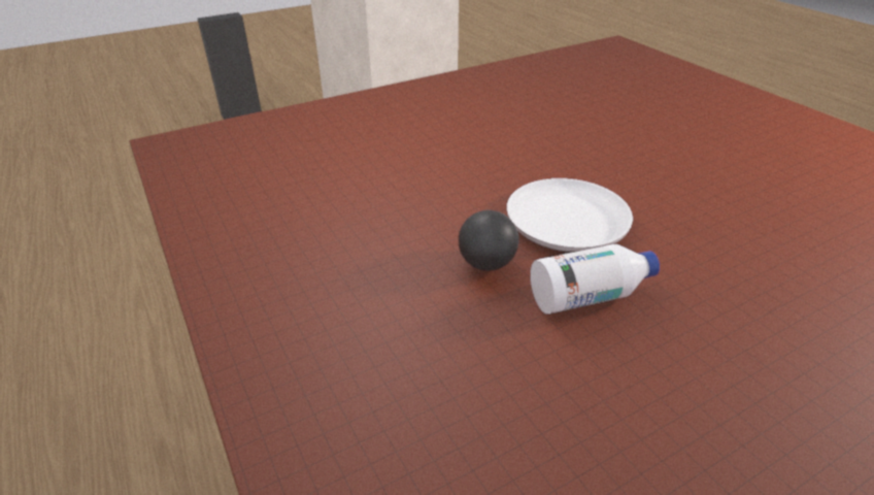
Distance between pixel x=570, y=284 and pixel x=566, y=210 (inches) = 8.7
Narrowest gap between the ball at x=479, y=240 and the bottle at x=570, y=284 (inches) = 1.2
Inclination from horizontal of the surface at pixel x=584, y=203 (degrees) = 1
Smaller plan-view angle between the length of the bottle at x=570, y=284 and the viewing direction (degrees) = 74
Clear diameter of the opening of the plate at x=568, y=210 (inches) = 6.4
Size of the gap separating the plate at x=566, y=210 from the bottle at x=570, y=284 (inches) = 1.3
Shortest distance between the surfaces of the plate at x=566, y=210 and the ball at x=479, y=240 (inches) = 1.2
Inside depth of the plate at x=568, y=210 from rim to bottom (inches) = 0.7
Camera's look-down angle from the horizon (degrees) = 37
